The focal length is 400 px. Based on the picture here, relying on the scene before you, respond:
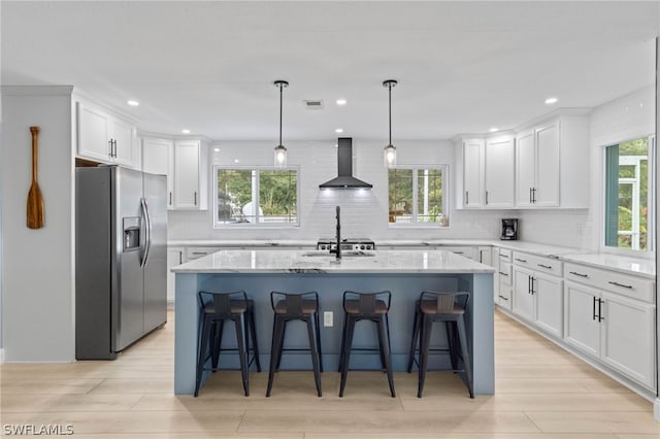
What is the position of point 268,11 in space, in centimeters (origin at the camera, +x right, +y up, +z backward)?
(-33, 113, -218)

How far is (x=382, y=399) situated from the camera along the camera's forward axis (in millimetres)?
2760

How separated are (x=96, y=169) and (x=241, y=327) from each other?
2.03 metres

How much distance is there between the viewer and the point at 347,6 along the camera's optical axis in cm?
213

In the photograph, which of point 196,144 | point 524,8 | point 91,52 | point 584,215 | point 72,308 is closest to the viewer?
point 524,8

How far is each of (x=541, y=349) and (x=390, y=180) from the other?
3.12 metres

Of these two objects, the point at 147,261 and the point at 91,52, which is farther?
the point at 147,261

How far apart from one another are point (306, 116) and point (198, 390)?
3.00 metres

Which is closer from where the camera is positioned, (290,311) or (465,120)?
(290,311)

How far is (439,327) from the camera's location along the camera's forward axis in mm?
3234

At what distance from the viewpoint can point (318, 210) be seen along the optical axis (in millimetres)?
6020

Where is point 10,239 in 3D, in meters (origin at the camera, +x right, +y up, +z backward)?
(-2.76, -0.17, -3.45)

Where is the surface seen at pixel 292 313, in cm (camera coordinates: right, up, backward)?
(-27, -67, -282)

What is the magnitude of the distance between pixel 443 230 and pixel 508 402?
351 cm

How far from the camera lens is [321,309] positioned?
324cm

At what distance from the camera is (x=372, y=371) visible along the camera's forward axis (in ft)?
10.6

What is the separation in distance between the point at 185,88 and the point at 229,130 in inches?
68.1

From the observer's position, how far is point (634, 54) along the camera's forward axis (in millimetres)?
2764

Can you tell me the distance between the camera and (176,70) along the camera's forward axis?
3.08 meters

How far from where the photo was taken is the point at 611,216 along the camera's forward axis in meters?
4.04

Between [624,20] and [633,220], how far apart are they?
220 cm

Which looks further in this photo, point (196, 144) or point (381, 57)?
point (196, 144)

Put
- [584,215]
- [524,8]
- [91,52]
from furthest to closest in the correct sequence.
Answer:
1. [584,215]
2. [91,52]
3. [524,8]
